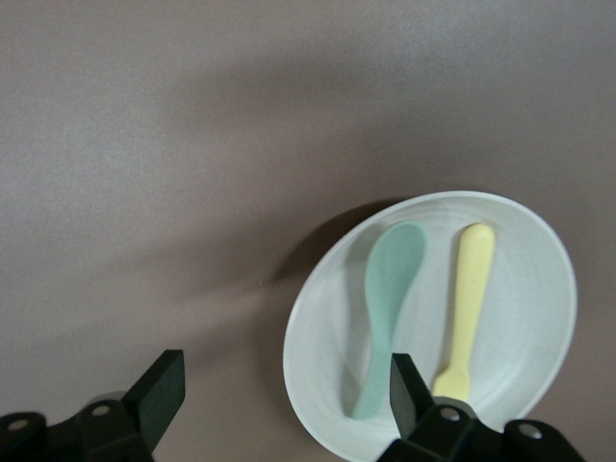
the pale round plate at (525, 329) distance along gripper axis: 105 mm.
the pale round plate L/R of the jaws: Right.
